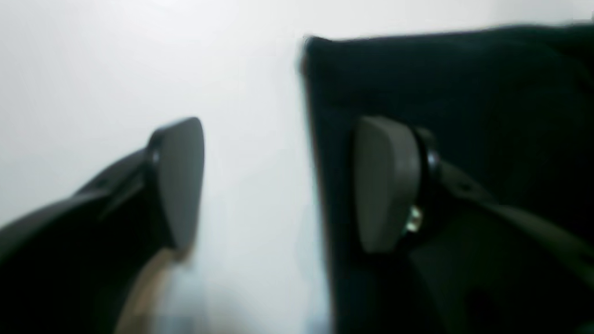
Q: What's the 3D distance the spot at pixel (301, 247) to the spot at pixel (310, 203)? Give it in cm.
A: My estimate is 1.9cm.
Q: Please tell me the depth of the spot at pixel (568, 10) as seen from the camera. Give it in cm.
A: That's 16.8cm.
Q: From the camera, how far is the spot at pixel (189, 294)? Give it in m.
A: Around 0.123m.
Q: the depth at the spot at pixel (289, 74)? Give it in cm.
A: About 12.8cm.
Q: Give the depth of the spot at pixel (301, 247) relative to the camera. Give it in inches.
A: I'd say 5.3in.
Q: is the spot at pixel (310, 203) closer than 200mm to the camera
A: Yes
